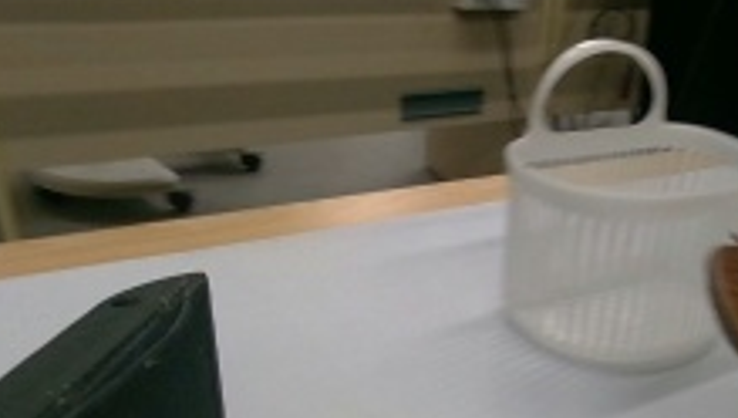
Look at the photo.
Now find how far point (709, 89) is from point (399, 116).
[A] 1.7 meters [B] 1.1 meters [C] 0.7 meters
C
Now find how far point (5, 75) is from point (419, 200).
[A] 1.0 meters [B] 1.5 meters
A
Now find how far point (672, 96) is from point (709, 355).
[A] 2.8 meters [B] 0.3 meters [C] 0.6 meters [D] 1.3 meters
D
